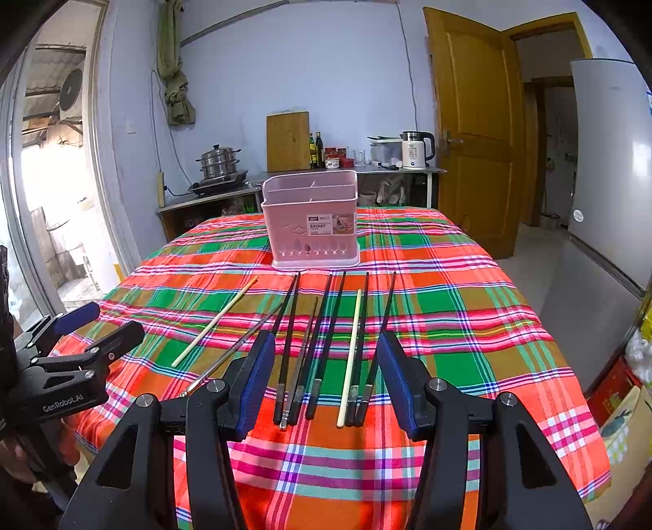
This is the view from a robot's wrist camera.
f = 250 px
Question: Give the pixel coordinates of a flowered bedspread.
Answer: This photo doesn't show any flowered bedspread.

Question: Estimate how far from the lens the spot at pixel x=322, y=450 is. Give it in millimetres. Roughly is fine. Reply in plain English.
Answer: About 152 millimetres.

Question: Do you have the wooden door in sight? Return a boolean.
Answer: true

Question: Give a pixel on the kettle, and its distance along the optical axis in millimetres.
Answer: x=416, y=150, 1257 millimetres

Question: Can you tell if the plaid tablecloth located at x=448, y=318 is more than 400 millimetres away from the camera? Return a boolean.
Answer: false

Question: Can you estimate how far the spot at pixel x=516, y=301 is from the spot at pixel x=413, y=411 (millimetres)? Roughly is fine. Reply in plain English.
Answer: About 295 millimetres.

